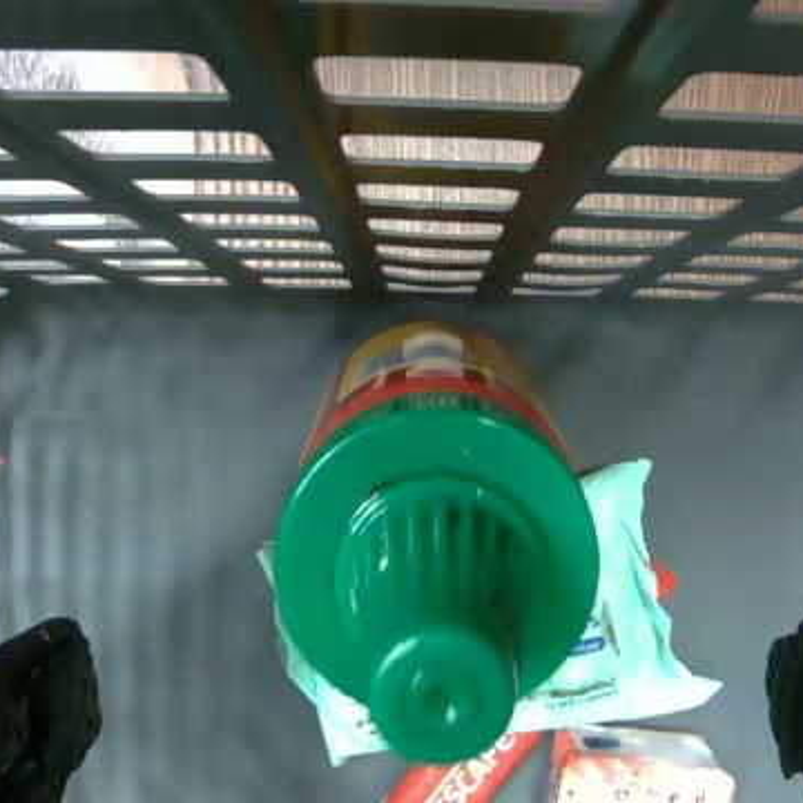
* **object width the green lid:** 38 millimetres
